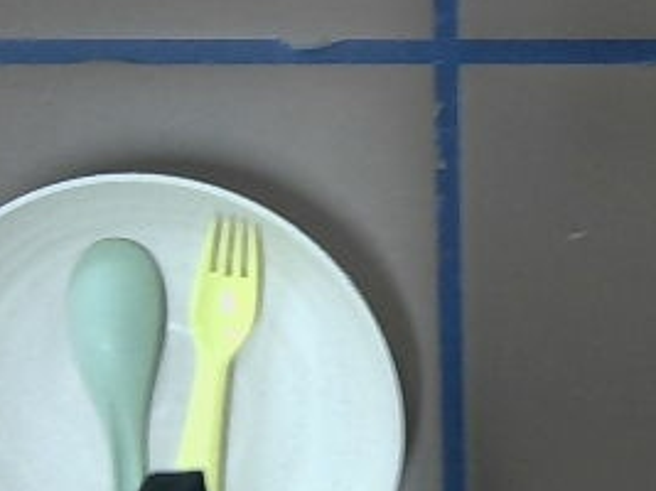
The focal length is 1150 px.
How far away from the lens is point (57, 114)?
1.520 ft

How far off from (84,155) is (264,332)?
9.9 centimetres

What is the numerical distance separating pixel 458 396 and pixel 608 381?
0.06 m

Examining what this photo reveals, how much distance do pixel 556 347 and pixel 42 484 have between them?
21.6 centimetres

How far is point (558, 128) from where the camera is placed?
444mm

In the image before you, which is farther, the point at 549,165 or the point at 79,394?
the point at 79,394

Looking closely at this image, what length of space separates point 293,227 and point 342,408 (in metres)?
0.08

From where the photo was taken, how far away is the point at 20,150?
1.534 feet

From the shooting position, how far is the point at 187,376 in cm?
47.7

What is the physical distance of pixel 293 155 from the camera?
0.46m

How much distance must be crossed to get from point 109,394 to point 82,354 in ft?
0.06

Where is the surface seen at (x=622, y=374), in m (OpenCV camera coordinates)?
(0.120, 0.053, 0.459)

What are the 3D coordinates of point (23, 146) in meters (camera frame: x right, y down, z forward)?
(-0.118, -0.039, 0.467)

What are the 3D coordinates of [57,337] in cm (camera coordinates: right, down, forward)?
(-10.7, 3.7, 47.7)

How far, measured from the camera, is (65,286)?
0.47 metres

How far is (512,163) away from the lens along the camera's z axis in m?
0.45

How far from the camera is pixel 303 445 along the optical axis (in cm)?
47.4

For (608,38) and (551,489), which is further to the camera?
(551,489)

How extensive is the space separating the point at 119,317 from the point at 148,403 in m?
0.04

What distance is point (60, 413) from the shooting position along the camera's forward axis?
483 millimetres

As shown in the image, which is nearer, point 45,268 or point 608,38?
point 608,38
